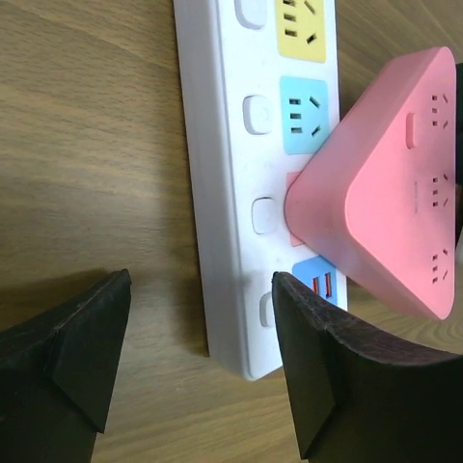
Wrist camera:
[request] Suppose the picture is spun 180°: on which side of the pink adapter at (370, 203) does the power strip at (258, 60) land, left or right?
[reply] right
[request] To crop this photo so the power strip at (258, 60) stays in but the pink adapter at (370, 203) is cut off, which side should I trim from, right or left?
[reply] right
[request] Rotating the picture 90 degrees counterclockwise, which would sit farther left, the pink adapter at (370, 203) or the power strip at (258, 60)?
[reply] the power strip
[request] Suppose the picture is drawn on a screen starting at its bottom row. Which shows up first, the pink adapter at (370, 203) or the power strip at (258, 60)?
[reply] the pink adapter
